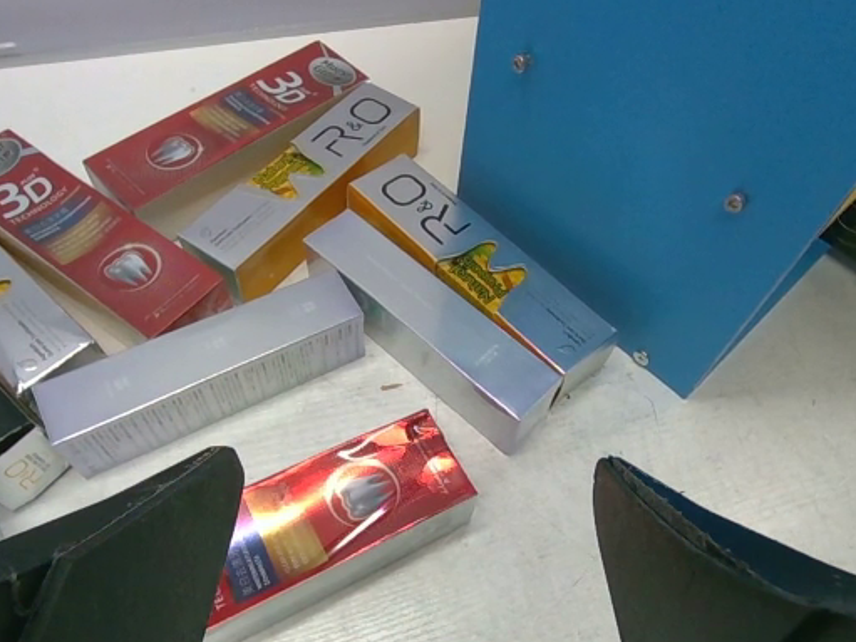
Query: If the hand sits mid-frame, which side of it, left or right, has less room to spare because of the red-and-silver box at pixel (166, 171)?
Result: Left.
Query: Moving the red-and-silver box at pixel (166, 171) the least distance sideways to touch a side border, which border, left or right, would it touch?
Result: Left.
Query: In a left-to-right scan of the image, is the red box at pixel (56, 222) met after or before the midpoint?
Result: Before.
